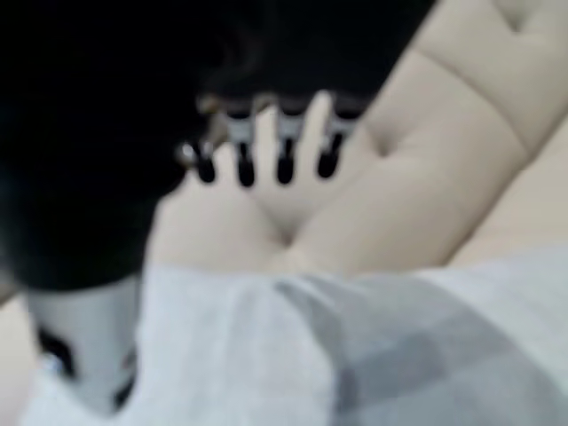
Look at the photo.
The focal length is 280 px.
[request] Is pixel (445, 200) further away from the camera than pixel (153, 409)? Yes or no?
[reply] yes
[request] What is the depth value of pixel (132, 351)? Give it in meters. Round it.
[reply] 0.08 m
[request] which of pixel (374, 374) and pixel (465, 284) does the camera see from farther away
[reply] pixel (465, 284)
